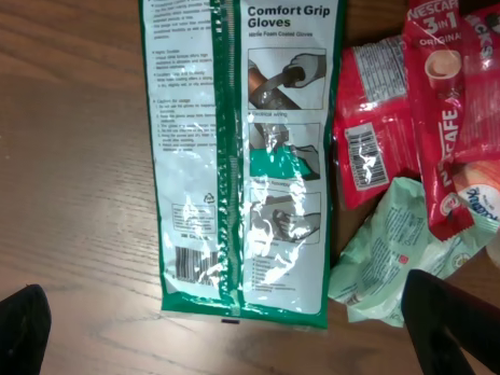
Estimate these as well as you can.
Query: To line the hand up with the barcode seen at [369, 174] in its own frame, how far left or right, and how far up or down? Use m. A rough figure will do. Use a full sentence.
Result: The alignment correction needed for the barcode seen at [369, 174] in gripper coordinates is 0.10 metres to the right and 0.02 metres down.
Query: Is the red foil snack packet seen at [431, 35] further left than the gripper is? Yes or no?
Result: no
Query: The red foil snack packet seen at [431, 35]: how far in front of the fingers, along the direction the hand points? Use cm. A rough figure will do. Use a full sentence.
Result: The axial distance from the jaws to the red foil snack packet seen at [431, 35] is 15 centimetres.
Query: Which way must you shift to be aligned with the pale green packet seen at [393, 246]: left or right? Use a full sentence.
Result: To grasp the pale green packet seen at [393, 246], the jaws have to slide right.
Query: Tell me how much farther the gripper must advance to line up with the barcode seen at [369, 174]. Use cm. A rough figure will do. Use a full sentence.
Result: The fingertips would draw even with the barcode seen at [369, 174] after a forward move of 14 centimetres.
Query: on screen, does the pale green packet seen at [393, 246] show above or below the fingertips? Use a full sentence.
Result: In the image, the pale green packet seen at [393, 246] is above the fingertips.
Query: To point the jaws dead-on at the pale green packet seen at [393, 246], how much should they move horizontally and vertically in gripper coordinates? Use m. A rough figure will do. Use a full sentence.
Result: The sideways and vertical offset from the gripper's axis to the pale green packet seen at [393, 246] is 0.12 metres to the right and 0.07 metres down.
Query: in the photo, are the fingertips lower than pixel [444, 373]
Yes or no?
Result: No.
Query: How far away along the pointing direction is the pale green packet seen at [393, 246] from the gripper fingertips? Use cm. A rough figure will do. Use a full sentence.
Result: To be level with the pale green packet seen at [393, 246], the gripper must still advance 12 centimetres.
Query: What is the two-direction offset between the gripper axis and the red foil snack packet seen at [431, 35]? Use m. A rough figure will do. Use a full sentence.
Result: Aligning the claw with the red foil snack packet seen at [431, 35] in gripper coordinates takes 0.12 metres to the right and 0.06 metres up.
